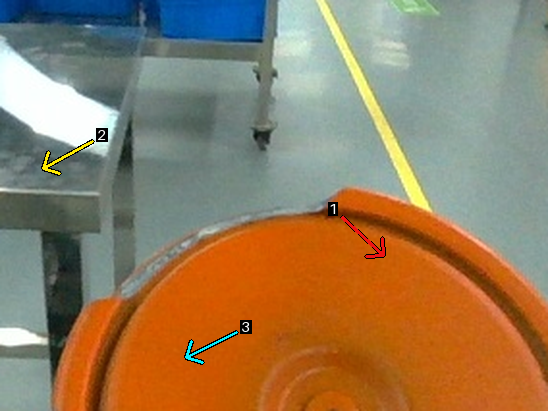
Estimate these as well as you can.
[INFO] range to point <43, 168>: 71cm
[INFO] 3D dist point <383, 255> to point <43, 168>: 68cm
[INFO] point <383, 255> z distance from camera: 7cm
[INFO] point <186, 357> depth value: 7cm
